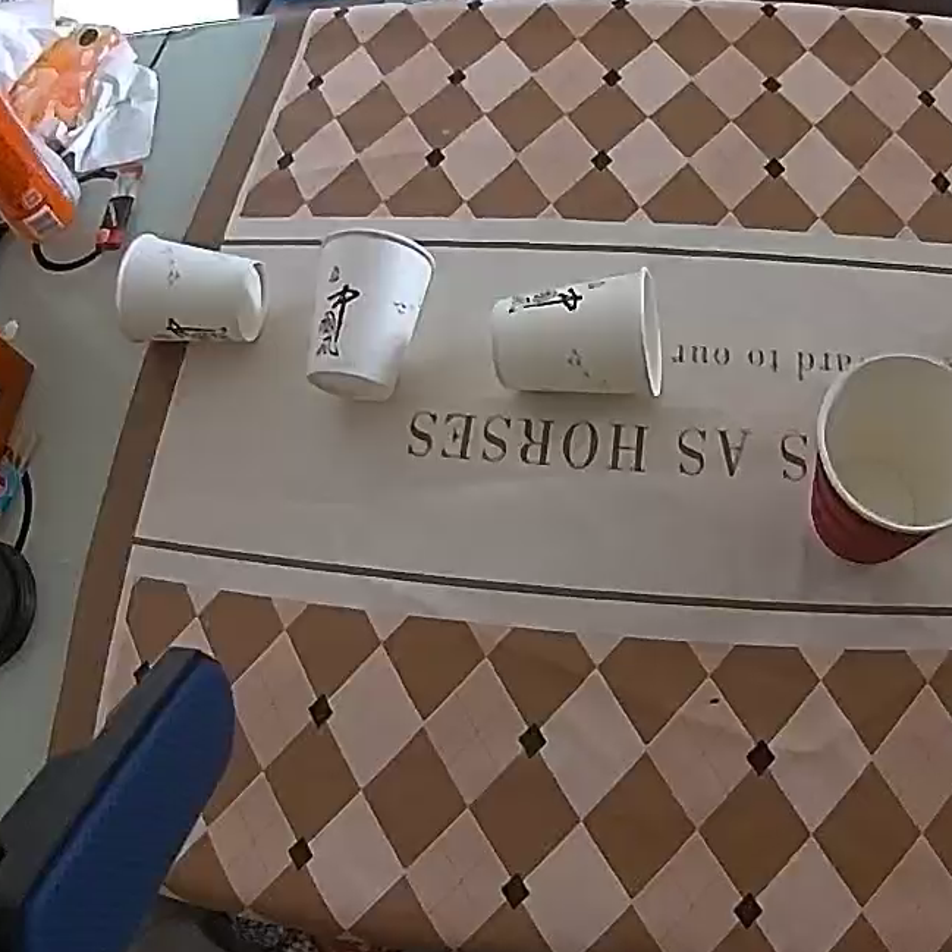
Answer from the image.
Query: To slide the red paper cup located at (901, 465) toward the white paper cup located at (371, 275), which way should I push it, left or right, from the camera's view?
A: left B: right
Result: A: left
Query: Sweeping across the picture rightward, which of the red paper cup located at (901, 465) or the white paper cup located at (371, 275) gets touched last?
A: the white paper cup B: the red paper cup
Result: B: the red paper cup
